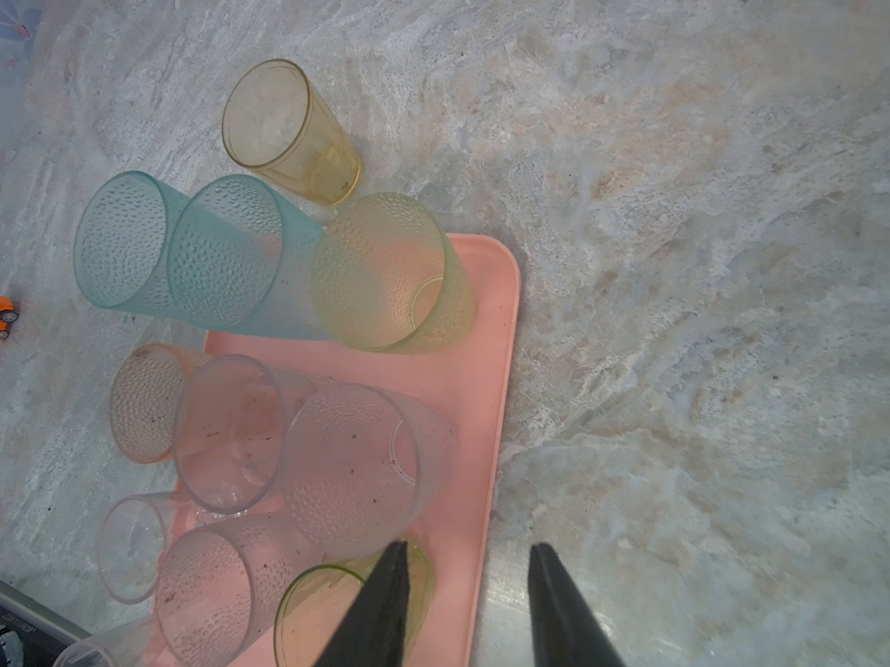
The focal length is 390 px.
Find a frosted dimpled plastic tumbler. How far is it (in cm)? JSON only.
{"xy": [124, 233], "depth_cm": 23.1}
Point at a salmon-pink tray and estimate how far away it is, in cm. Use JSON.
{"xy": [457, 377], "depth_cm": 28.0}
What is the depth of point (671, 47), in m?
0.267
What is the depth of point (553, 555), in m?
0.089
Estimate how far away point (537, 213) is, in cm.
28.1
